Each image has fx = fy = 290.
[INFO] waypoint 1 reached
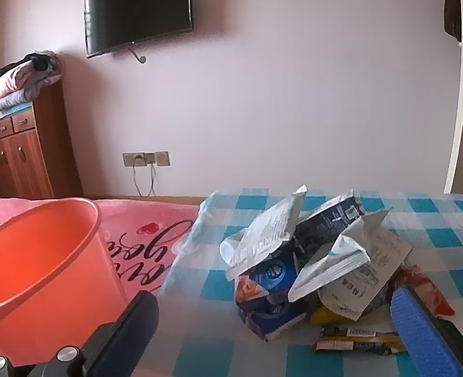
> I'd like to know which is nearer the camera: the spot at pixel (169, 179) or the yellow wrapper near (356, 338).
The yellow wrapper near (356, 338)
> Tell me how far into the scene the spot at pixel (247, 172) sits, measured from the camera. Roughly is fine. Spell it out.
One hundred seventy centimetres
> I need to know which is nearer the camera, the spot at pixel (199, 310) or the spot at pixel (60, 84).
The spot at pixel (199, 310)
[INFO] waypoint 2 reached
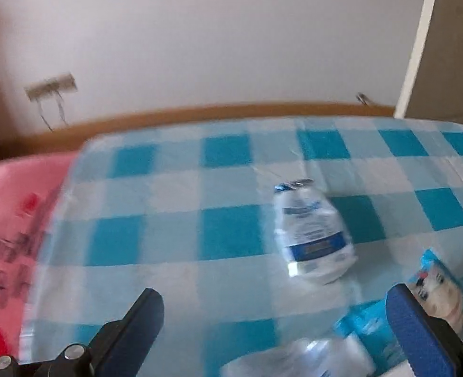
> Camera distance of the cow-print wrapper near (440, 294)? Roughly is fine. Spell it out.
Sixteen centimetres
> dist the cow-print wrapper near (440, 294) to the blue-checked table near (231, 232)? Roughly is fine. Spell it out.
Eighteen centimetres
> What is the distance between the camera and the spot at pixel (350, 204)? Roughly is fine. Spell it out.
Twenty-seven centimetres
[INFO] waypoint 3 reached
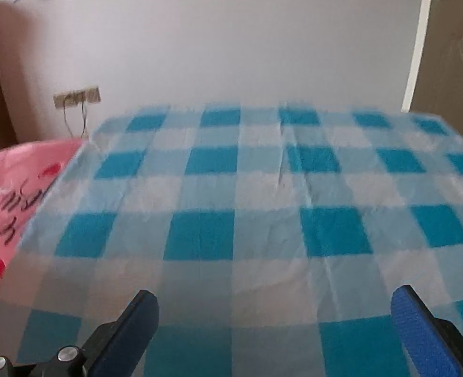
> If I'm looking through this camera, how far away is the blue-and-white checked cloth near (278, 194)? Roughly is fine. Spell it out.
Twenty-eight centimetres
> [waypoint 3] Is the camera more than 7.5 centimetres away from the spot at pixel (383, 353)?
Yep
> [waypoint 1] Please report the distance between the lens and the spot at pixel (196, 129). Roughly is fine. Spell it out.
One hundred sixty-six centimetres
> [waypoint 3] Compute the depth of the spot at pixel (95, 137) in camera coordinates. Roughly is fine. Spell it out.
Forty-one centimetres
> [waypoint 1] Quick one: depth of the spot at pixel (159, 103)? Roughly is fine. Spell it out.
One hundred sixty-five centimetres
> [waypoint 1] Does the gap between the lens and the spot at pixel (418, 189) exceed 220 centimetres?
Nope
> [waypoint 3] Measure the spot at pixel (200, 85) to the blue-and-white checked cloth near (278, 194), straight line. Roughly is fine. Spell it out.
One hundred thirty centimetres
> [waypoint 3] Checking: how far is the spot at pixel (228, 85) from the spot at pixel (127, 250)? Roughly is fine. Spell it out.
One hundred thirty-two centimetres
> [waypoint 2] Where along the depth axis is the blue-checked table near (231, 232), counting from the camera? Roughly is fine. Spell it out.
Twenty-six centimetres
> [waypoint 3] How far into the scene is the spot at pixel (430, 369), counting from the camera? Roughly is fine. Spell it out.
Six centimetres
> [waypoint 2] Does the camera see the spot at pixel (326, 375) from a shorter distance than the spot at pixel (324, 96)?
Yep
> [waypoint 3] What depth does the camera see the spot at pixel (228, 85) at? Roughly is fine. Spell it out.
One hundred forty-three centimetres
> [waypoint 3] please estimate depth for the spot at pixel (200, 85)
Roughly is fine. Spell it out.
One hundred forty-five centimetres
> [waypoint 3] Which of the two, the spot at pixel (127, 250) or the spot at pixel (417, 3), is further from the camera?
The spot at pixel (417, 3)
